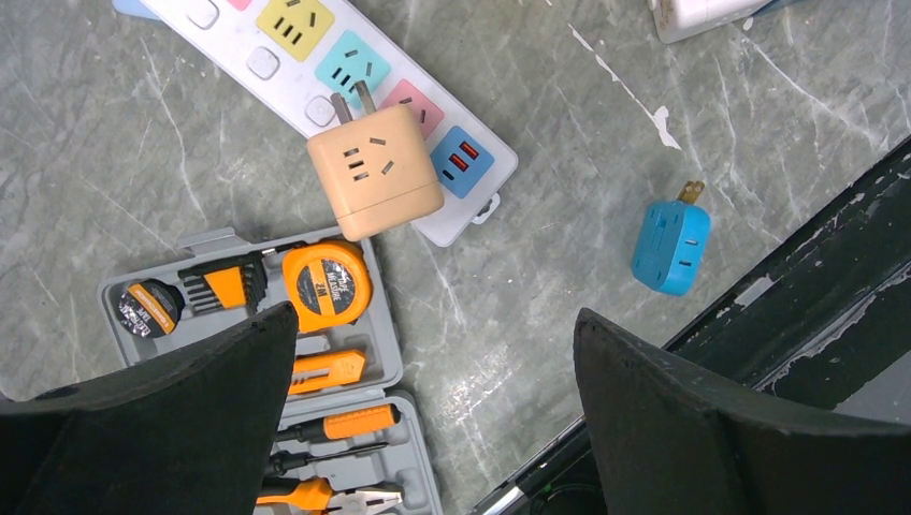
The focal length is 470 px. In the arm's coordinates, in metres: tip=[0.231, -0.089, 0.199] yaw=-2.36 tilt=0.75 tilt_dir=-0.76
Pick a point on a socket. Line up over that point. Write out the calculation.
Socket: pixel (295, 21)
Spot straight below the gripper: (454, 247)
Error right in the picture ≈ -0.092 m
Error up in the picture ≈ 0.138 m
Picture right, in the arm's axes = (cos(yaw), sin(yaw)) = (cos(-2.36), sin(-2.36)) = (-0.710, -0.704)
Picture up, in the arm's axes = (-sin(yaw), cos(yaw)) = (0.704, -0.710)
Move = error right × picture right + error up × picture up = -0.092 × (-0.710, -0.704) + 0.138 × (0.704, -0.710) = (0.162, -0.033) m
New position = tip + move = (0.231, -0.089) + (0.162, -0.033) = (0.393, -0.122) m
Distance to move = √(0.162² + (-0.033)²) = 0.165 m
Lined up already (within 0.02 m)? 0.165 ≥ 0.02, so no
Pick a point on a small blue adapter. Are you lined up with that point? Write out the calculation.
Small blue adapter: pixel (675, 231)
Spot straight below the gripper: (454, 247)
Error right in the picture ≈ 0.134 m
Error up in the picture ≈ 0.017 m
Picture right, in the arm's axes = (cos(yaw), sin(yaw)) = (cos(-2.36), sin(-2.36)) = (-0.710, -0.704)
Picture up, in the arm's axes = (-sin(yaw), cos(yaw)) = (0.704, -0.710)
Move = error right × picture right + error up × picture up = 0.134 × (-0.710, -0.704) + 0.017 × (0.704, -0.710) = (-0.083, -0.106) m
New position = tip + move = (0.231, -0.089) + (-0.083, -0.106) = (0.148, -0.195) m
Distance to move = √((-0.083)² + (-0.106)²) = 0.135 m
Lined up (within 0.02 m)? 0.135 ≥ 0.02, so no
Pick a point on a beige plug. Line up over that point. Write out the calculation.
Beige plug: pixel (369, 155)
Spot straight below the gripper: (454, 247)
Error right in the picture ≈ -0.041 m
Error up in the picture ≈ 0.057 m
Picture right, in the arm's axes = (cos(yaw), sin(yaw)) = (cos(-2.36), sin(-2.36)) = (-0.710, -0.704)
Picture up, in the arm's axes = (-sin(yaw), cos(yaw)) = (0.704, -0.710)
Move = error right × picture right + error up × picture up = -0.041 × (-0.710, -0.704) + 0.057 × (0.704, -0.710) = (0.069, -0.012) m
New position = tip + move = (0.231, -0.089) + (0.069, -0.012) = (0.300, -0.101) m
Distance to move = √(0.069² + (-0.012)²) = 0.070 m
Lined up already (within 0.02 m)? 0.070 ≥ 0.02, so no
